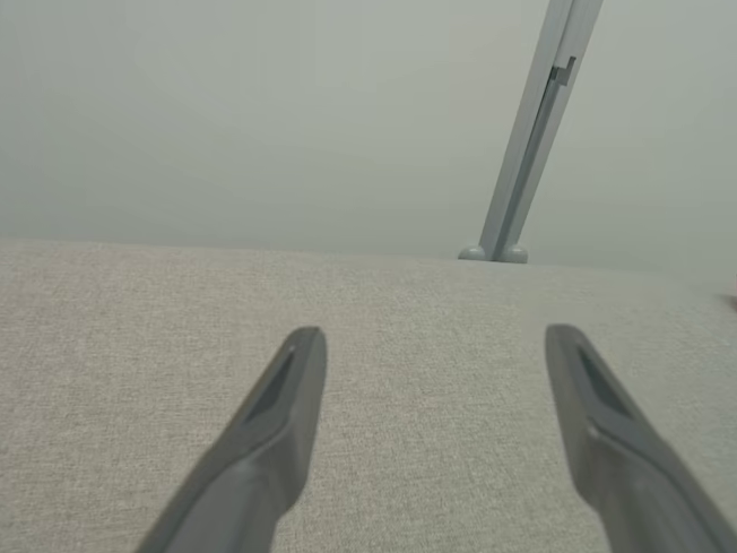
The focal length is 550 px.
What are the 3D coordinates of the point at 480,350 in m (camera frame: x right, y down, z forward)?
(0.067, 0.044, 0.324)

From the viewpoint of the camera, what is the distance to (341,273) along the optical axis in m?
0.393

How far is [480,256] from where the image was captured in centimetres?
78.2

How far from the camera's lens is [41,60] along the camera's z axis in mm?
578

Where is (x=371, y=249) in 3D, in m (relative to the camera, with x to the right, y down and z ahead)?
(0.005, -0.035, 0.744)

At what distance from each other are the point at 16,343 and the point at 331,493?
0.174 meters

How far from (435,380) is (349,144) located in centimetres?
43.3

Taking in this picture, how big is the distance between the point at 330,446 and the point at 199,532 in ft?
0.601

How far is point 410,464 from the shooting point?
0.787 feet

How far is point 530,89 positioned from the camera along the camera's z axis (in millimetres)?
670

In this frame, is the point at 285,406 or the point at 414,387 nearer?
the point at 285,406

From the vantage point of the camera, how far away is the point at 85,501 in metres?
0.212

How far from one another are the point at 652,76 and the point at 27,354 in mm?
735

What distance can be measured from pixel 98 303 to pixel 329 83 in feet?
1.295

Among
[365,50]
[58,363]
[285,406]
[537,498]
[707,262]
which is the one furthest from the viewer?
[707,262]

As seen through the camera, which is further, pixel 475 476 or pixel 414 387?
pixel 414 387

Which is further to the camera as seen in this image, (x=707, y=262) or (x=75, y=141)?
(x=707, y=262)

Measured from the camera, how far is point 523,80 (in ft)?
2.173

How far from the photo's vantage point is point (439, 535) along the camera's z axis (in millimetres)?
211

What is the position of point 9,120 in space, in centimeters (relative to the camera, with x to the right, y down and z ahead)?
(-35.3, -15.4, 60.0)

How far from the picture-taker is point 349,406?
0.268 meters

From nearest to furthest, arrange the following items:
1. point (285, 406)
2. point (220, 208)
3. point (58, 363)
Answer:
point (285, 406)
point (58, 363)
point (220, 208)

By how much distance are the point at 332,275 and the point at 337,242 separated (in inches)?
13.61
